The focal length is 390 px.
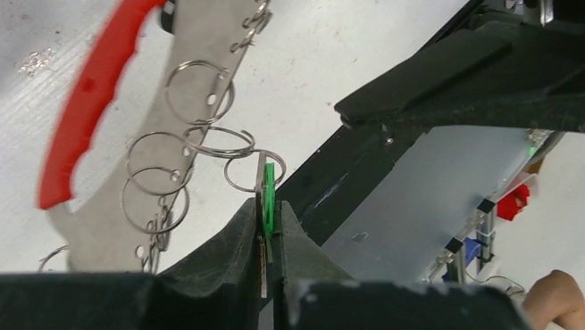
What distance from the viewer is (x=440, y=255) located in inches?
32.63

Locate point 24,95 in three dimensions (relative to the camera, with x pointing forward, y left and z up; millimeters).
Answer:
(215, 154, 40)

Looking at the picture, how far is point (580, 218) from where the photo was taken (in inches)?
90.98

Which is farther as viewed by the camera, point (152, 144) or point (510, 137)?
point (510, 137)

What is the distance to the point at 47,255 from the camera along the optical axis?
0.265 metres

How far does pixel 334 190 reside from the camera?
0.458m

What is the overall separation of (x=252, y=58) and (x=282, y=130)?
3.18 inches

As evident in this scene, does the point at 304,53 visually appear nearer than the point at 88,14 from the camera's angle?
No

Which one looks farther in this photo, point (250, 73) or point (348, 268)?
point (348, 268)

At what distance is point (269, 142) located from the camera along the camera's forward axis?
0.359 metres

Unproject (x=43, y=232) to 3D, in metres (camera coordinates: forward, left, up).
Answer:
(0.256, 0.169, -0.046)

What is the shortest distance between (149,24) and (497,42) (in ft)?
0.658

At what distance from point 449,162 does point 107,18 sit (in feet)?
1.857

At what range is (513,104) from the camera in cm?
12.1

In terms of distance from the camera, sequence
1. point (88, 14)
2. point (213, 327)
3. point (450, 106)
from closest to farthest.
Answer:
point (213, 327), point (450, 106), point (88, 14)

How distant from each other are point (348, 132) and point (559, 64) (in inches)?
12.15

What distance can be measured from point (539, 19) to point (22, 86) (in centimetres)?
25.5

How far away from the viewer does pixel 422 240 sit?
28.50 inches

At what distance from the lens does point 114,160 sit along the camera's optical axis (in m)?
0.268

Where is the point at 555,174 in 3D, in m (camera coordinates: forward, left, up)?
(2.476, -1.674, -0.059)

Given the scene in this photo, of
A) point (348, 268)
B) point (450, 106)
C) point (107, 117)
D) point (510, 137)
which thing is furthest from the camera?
point (510, 137)

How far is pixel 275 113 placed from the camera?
0.348 meters

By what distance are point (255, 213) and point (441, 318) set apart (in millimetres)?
96
